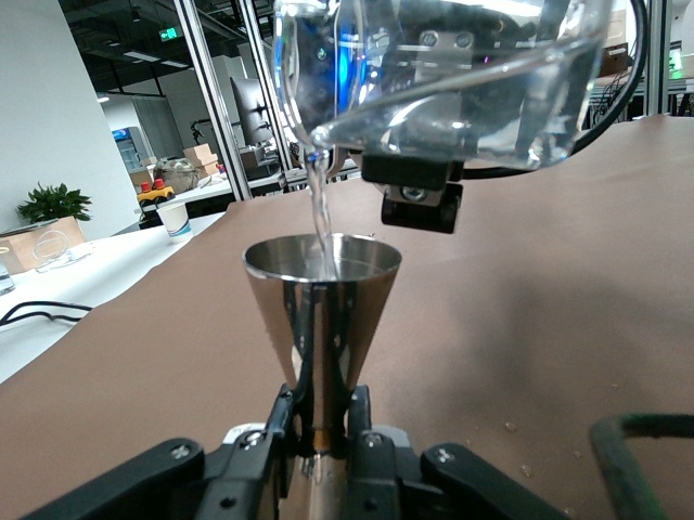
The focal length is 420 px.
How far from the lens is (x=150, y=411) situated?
1.132 ft

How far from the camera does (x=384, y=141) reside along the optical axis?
169 mm

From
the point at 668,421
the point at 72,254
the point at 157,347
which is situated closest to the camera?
the point at 668,421

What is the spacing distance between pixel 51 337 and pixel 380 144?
2.012 ft

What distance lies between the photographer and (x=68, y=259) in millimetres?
1098

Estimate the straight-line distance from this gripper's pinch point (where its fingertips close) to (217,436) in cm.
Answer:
16.9

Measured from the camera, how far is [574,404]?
25.2 cm

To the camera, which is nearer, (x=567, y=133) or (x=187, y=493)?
(x=187, y=493)

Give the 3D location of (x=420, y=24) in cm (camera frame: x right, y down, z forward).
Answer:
(2.5, -8.8, 15.2)

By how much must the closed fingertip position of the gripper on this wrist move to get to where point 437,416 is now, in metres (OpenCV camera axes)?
(0.066, 0.035, 0.105)

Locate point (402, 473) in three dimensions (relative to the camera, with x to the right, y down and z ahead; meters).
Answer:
(0.014, 0.055, 0.111)

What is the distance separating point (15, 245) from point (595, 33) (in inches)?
51.53

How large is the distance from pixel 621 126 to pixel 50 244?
1555 millimetres

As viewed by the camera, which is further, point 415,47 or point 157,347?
point 157,347

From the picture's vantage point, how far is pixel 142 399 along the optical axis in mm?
366

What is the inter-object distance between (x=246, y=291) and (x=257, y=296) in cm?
45.8

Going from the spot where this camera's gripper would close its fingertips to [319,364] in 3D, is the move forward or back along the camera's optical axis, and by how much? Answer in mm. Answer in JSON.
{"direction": "back", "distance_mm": 47}

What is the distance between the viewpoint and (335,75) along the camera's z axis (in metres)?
0.159

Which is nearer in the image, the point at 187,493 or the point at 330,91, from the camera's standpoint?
the point at 187,493

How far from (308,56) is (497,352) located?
9.83 inches

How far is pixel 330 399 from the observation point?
0.125 metres

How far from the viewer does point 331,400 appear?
0.125m

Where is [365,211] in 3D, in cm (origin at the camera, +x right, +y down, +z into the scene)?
(3.1, -10.4, 82.6)

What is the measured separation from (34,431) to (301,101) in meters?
0.380

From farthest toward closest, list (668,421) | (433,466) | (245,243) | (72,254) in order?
(72,254), (245,243), (668,421), (433,466)

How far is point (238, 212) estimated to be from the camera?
3.732ft

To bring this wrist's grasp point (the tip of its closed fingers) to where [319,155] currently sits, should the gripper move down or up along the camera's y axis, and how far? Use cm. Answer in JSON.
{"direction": "up", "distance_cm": 10.5}
